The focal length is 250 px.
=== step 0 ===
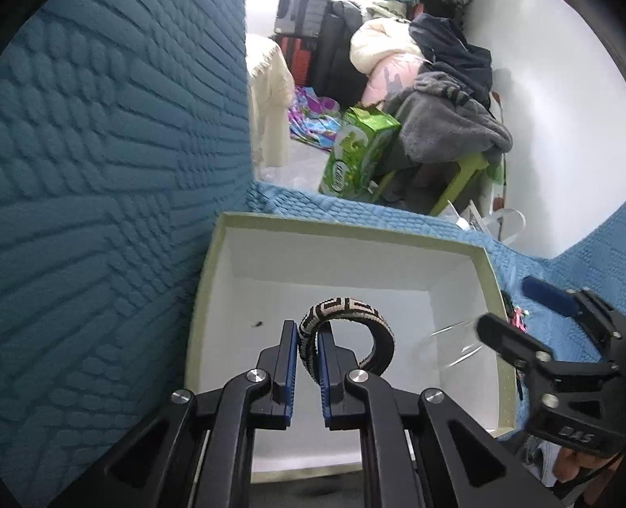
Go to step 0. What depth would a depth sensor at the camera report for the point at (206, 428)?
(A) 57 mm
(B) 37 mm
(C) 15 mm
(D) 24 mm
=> A
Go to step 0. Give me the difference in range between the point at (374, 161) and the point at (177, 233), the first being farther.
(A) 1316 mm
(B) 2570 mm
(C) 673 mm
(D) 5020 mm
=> C
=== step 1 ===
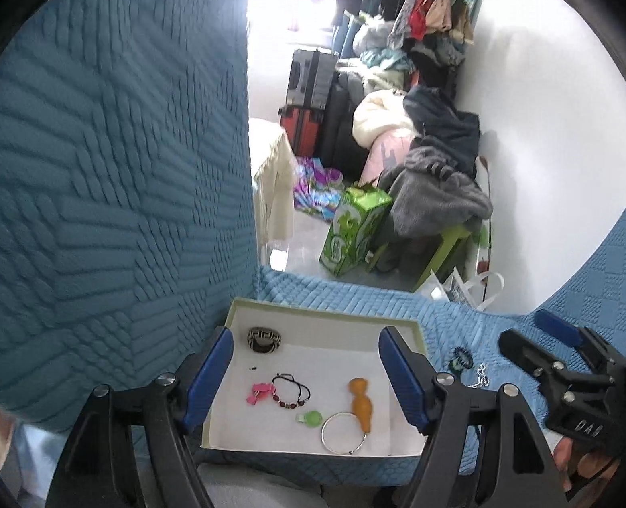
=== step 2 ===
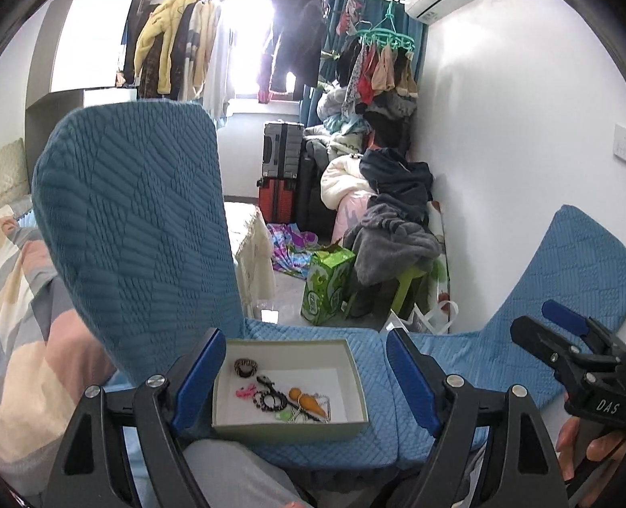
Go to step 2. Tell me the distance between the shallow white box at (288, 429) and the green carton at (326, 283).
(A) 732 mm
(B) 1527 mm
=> A
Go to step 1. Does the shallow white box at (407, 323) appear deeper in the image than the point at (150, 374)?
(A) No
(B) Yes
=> B
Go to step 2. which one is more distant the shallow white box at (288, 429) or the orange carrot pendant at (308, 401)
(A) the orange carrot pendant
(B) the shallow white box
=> A
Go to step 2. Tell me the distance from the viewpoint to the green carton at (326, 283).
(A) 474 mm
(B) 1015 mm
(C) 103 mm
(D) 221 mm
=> B
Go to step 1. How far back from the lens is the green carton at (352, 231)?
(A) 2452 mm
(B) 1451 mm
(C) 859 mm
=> C
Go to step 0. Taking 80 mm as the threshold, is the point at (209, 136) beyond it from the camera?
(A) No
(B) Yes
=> B
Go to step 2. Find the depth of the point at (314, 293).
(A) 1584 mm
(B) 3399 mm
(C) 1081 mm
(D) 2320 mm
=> C
